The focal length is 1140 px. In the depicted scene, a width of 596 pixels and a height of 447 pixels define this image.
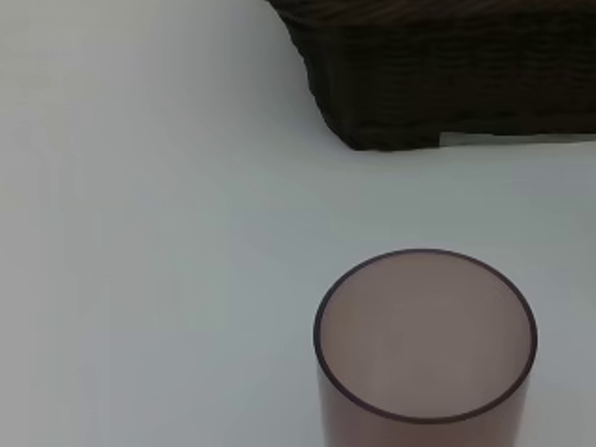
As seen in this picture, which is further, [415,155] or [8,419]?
[415,155]

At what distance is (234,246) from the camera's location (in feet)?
1.68

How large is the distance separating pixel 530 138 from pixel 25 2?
0.929 feet

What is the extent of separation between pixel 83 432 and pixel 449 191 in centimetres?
20.0

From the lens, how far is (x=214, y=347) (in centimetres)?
47.3

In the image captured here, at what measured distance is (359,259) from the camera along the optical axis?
506 millimetres

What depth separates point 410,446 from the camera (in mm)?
337

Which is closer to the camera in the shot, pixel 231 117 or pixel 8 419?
pixel 8 419

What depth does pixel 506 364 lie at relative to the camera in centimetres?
36.7

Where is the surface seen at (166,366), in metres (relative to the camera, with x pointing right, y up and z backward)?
(-0.053, -0.058, -0.468)

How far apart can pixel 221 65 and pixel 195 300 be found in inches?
6.26

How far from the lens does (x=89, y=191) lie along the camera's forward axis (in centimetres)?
54.1

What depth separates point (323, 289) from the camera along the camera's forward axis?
49.4 centimetres

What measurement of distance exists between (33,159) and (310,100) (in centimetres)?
13.6

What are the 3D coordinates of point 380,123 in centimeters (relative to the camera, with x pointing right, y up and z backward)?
(3.8, 4.7, -53.6)

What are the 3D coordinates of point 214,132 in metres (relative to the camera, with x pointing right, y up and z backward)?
(-0.040, 0.044, -0.566)

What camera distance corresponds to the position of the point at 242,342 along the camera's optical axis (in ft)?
1.56

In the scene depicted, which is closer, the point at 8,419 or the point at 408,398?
the point at 408,398

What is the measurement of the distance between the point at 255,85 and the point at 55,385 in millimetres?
199

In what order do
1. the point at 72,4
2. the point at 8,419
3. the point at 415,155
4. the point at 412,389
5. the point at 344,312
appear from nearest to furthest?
the point at 344,312
the point at 412,389
the point at 8,419
the point at 415,155
the point at 72,4

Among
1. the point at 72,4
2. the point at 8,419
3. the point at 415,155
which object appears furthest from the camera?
the point at 72,4

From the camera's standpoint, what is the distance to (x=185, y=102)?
582 mm

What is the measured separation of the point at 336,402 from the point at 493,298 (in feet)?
0.21
